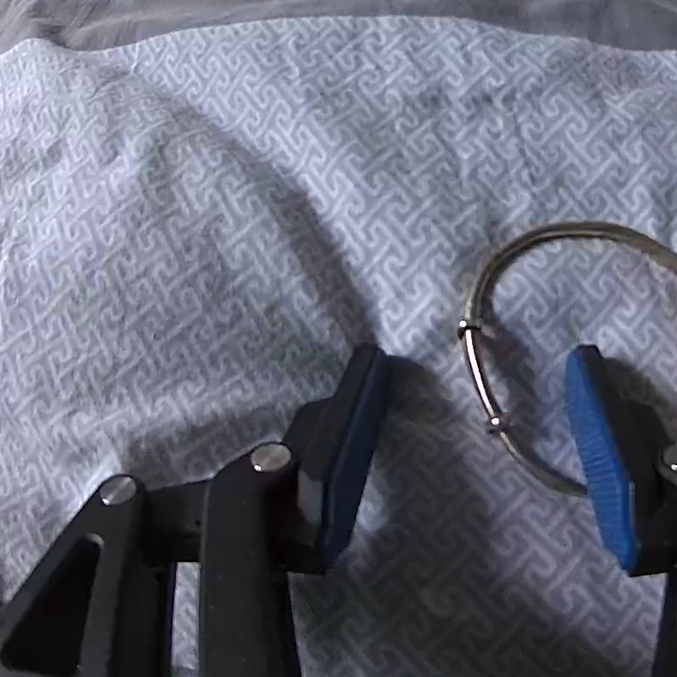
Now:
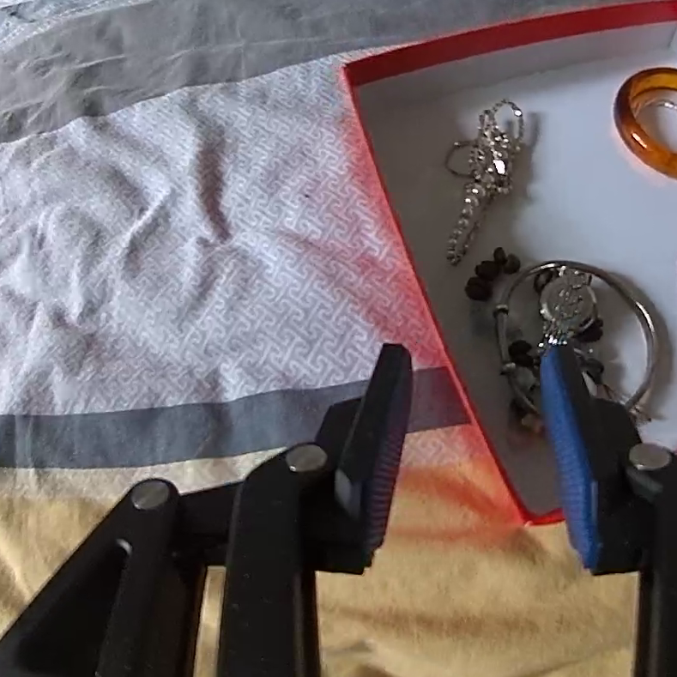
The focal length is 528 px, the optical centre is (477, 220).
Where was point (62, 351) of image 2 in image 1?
out of view
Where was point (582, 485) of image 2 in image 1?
on the gripper
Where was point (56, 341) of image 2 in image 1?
out of view
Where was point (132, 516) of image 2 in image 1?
on the gripper
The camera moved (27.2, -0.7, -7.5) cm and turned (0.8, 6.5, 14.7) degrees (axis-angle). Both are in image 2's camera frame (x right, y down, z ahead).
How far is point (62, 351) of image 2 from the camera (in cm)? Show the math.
Match in image 1: out of view, so can't triangulate
Estimated depth ≈ 17.8 cm
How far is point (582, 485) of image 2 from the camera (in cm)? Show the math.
Match in image 1: it moves with the camera, so can't triangulate
Estimated depth ≈ 7.3 cm
